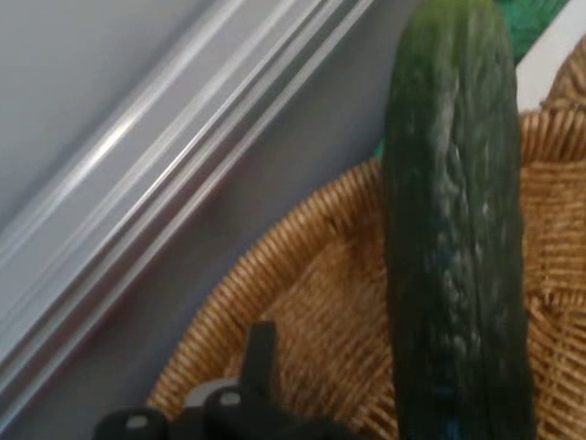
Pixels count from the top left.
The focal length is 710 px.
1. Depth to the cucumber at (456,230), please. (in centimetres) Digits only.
18.2
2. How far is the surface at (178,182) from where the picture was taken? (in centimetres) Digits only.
43.1
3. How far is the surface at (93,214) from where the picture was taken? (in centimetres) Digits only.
42.4
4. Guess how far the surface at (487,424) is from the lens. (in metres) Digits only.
0.176
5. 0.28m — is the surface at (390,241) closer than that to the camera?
yep
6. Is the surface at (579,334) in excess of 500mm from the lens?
nope
